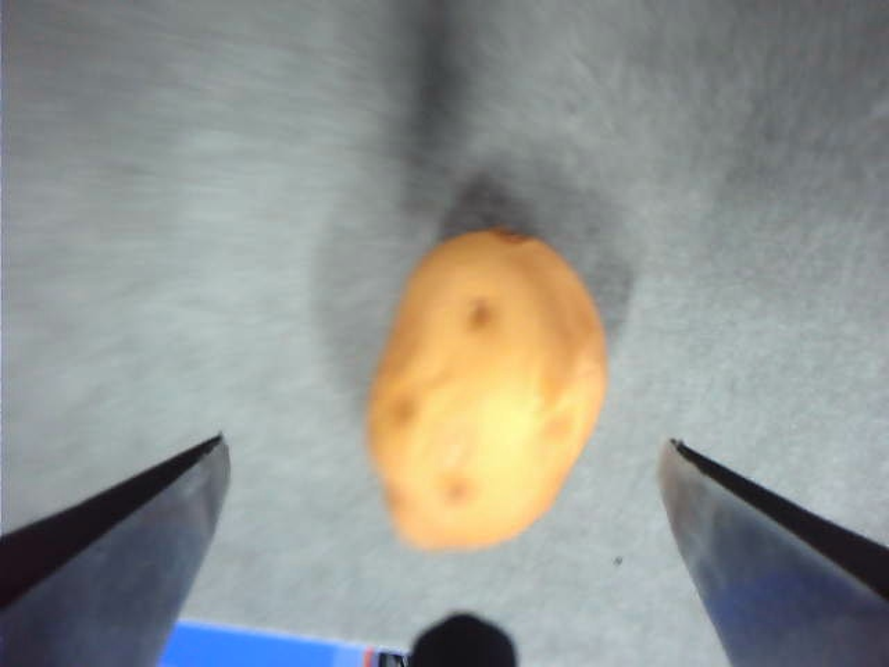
In reality, the potato is 6.3 cm wide.
End to end, the potato spans about 9.2 cm.
Along the camera's viewing axis, the potato is 16.1 cm out.
